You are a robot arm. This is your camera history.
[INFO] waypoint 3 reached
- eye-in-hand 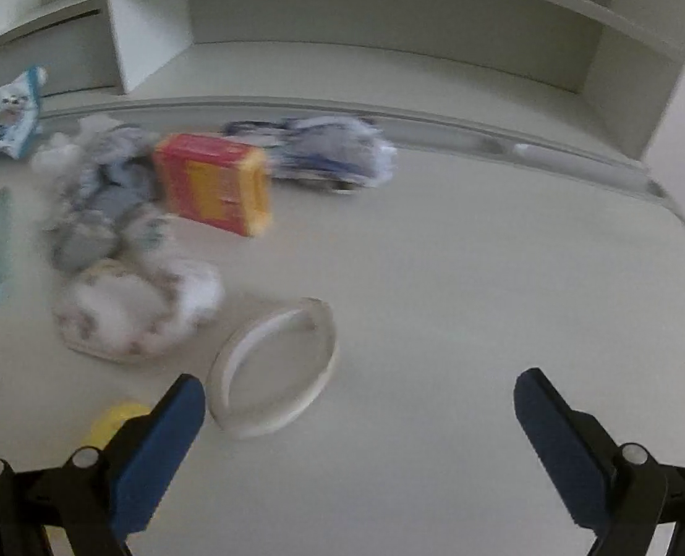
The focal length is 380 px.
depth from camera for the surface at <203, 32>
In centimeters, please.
~35.3 cm.
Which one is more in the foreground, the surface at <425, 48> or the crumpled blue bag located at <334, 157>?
The crumpled blue bag located at <334, 157>.
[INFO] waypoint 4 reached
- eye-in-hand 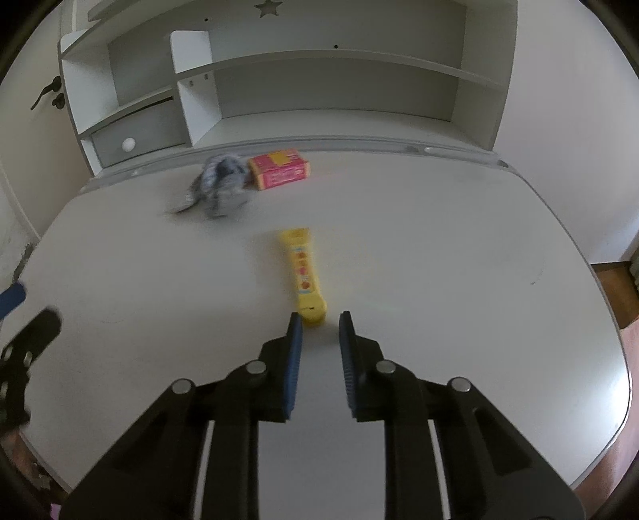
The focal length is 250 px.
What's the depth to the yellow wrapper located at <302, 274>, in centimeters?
~12.6 cm.
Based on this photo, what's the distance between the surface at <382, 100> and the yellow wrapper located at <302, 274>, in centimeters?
~41.6 cm.
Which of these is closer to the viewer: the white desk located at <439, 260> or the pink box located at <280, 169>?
The white desk.
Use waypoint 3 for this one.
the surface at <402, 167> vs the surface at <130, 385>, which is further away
The surface at <402, 167>.
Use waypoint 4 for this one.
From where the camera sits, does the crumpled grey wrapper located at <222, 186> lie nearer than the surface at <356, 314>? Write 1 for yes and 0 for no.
0
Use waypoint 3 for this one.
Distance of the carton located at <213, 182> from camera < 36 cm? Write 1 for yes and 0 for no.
1
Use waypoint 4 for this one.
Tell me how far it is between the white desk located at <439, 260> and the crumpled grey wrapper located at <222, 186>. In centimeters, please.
~15.8 cm.
